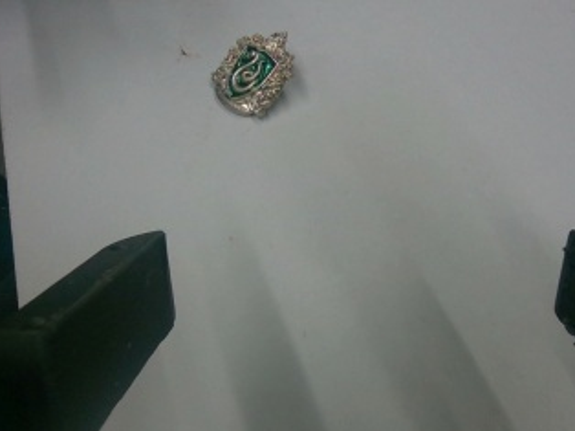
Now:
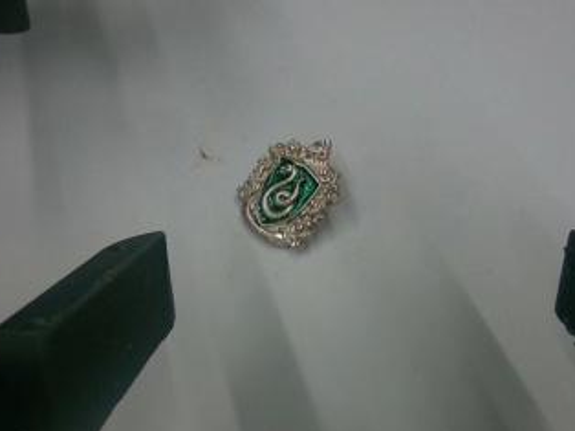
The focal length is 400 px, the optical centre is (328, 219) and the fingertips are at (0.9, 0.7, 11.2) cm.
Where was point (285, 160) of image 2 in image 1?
[250, 47]
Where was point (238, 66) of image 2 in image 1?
out of view
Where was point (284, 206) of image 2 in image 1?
[249, 82]
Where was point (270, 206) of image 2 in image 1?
[237, 82]
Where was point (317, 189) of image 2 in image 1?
[275, 68]
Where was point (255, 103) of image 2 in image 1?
[226, 14]
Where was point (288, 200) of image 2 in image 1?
[252, 77]
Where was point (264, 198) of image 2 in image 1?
[233, 77]
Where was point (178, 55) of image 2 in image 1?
out of view
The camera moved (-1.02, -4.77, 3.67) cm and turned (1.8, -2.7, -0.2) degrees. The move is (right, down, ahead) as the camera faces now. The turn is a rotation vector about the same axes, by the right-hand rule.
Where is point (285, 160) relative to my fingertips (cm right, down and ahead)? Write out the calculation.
Same point in image 1: (250, 47)
Lens distortion: small
Without the rotation = (250, 47) rotated by (-1.8, 2.7, 0.2) degrees = (271, 63)
Parallax in y = 63 - 160 = -97 px
Pixels from centre = 63 - 219 = -156 px
Depth = (focal length * move down - pixels from centre * move ahead) / parallax = (400 * (-4.77) - (-156) * 3.67) / (-97) = (-1908 - (-572.52)) / (-97) = -1335.48 / (-97) = 13.8 cm
Right of the camera = (x - centre x) * depth / focal length = (285 - 328) * 13.8 / 400 = -1.5 cm
Down from the camera = (y - centre y) * depth / focal length = (160 - 219) * 13.8 / 400 = -2.0 cm
From the fingertips = (right, down, depth) - fingertips = (-1.5, -2.0, 13.8) - (0.9, 0.7, 11.2) = (-2.4, -2.7, 2.6) cm
Between the fingers? no
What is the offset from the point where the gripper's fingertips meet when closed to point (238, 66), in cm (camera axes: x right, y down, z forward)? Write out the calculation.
Same point in image 1: out of view, so can't triangulate
Estimated depth ≈ 18.0 cm
Right of the camera = (x - centre x) * depth / focal length = (238 - 328) * 18.0 / 400 = -4.0 cm
Down from the camera = (y - centre y) * depth / focal length = (66 - 219) * 18.0 / 400 = -6.9 cm
From the fingertips = (right, down, depth) - fingertips = (-4.0, -6.9, 18.0) - (0.9, 0.7, 11.2) = (-4.9, -7.6, 6.8) cm
Between the fingers? no
